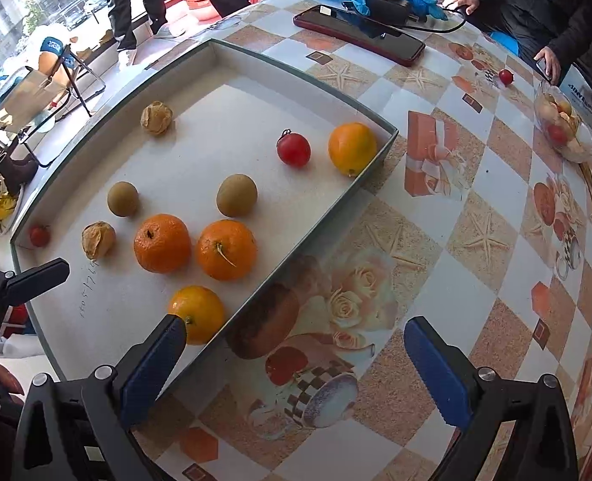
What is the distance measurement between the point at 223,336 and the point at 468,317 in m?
0.169

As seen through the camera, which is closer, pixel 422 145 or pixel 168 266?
pixel 168 266

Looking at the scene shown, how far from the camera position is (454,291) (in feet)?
0.519

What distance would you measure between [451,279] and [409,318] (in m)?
0.042

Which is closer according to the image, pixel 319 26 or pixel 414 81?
pixel 414 81

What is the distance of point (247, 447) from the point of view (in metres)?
0.130

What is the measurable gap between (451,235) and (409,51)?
0.224 meters

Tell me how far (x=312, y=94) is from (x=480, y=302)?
0.666 ft

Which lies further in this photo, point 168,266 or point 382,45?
point 382,45

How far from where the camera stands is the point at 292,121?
19.7 centimetres

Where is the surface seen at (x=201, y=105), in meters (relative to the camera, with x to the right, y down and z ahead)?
(-0.085, -0.123, 0.205)

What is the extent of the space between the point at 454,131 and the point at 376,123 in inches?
4.04

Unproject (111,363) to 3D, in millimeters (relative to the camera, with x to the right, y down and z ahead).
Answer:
(-134, 89, 141)

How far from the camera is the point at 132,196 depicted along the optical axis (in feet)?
0.534

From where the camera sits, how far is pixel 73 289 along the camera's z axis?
0.509ft

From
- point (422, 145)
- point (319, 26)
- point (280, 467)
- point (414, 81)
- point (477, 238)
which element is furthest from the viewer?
point (319, 26)

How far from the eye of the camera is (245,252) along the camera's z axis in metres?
0.142

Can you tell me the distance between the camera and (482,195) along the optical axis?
7.07 inches

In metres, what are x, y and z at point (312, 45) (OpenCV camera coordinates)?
(0.019, -0.220, 0.237)

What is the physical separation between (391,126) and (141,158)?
0.651 feet

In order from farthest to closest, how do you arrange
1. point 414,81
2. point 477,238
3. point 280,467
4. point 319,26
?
point 319,26, point 414,81, point 477,238, point 280,467

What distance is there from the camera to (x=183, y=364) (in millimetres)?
143

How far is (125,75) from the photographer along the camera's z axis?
0.748 meters
